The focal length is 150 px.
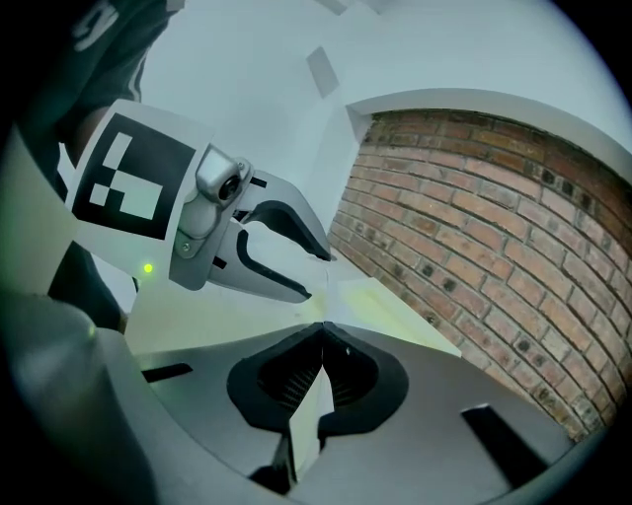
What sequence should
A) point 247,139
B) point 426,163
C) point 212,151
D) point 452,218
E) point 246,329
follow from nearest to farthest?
point 212,151 → point 246,329 → point 452,218 → point 426,163 → point 247,139

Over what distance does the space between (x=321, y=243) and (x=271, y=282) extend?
63 millimetres

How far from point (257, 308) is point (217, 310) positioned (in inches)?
3.16

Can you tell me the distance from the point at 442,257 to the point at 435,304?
14.1 centimetres

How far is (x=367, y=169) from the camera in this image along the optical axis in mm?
599

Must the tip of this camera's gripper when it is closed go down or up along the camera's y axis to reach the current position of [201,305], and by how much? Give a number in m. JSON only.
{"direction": "down", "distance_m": 0.055}

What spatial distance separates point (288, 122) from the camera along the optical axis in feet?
1.702

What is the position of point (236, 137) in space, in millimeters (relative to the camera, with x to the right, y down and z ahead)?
(-371, -497, 507)

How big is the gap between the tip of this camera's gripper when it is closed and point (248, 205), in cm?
10.3

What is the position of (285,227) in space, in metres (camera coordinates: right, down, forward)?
(-0.037, -0.025, 0.153)

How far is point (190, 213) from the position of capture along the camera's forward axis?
0.076m

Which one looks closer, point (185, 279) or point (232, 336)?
point (185, 279)

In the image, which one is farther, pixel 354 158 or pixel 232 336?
pixel 354 158

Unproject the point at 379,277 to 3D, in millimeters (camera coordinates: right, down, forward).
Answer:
(219, 99, 539)

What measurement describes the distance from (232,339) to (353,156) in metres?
0.817

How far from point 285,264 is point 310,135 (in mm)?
567

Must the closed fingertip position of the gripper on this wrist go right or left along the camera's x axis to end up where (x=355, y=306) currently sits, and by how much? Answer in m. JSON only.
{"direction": "right", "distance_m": 0.097}

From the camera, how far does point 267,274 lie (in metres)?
0.124

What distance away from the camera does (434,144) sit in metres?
0.371

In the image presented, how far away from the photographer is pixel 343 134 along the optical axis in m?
0.580

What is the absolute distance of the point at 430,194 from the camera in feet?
1.312

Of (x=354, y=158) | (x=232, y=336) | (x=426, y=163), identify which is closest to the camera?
(x=232, y=336)

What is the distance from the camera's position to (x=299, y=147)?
22.85 inches

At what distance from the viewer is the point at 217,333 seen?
0.695 feet

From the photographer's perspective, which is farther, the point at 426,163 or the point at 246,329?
the point at 426,163

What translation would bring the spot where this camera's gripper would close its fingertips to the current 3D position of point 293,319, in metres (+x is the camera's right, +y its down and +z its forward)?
(-0.051, 0.088, 0.186)

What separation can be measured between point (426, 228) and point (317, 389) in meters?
0.495
